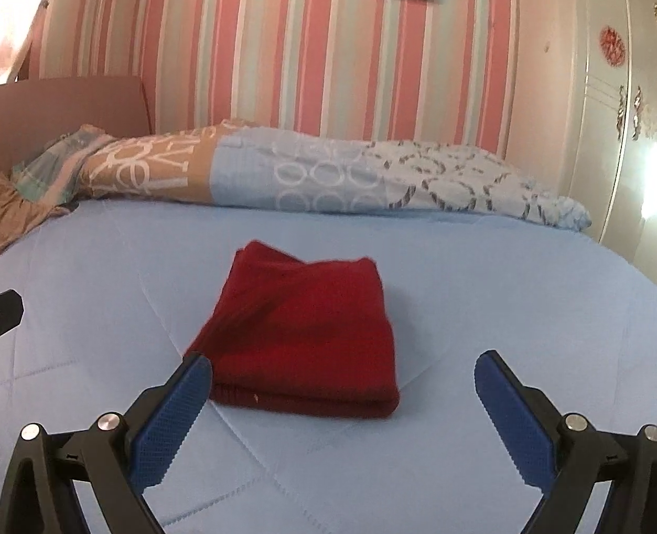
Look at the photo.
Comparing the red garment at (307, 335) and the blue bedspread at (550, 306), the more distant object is the blue bedspread.
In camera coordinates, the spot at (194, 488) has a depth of 21 cm.
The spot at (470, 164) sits 105 cm from the camera.
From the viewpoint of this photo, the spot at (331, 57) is 148 cm away.
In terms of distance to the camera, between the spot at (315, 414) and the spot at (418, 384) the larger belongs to the spot at (418, 384).
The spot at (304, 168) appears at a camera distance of 85 cm.
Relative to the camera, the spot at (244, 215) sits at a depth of 81 cm.
